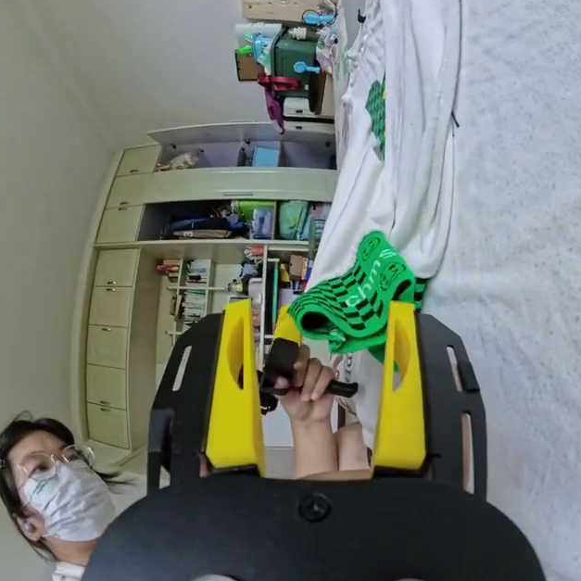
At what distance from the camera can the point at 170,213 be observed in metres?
3.59

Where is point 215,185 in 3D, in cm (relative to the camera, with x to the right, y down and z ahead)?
(-102.5, -140.8, 334.6)

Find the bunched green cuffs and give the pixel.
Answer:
[355, 297]

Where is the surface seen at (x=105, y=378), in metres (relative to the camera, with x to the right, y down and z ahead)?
(-2.537, 1.124, 2.949)

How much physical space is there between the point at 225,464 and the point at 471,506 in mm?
60

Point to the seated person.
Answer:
[58,504]

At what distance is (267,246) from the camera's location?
10.788ft

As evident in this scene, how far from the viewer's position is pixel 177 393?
0.249 feet

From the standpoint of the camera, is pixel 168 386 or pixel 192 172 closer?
pixel 168 386

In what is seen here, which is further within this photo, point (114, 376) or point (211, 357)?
point (114, 376)

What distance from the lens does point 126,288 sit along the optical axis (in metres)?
3.20

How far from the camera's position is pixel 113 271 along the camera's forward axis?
324.4cm

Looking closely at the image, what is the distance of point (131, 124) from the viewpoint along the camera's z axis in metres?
3.04

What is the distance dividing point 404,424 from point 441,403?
0.048 ft

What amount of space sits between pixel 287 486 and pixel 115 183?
461.7 cm

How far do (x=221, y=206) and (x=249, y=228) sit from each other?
0.54 metres

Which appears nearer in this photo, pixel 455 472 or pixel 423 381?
pixel 455 472

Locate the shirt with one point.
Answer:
(422,87)

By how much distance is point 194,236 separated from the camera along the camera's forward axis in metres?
3.34

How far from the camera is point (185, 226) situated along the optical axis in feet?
11.19
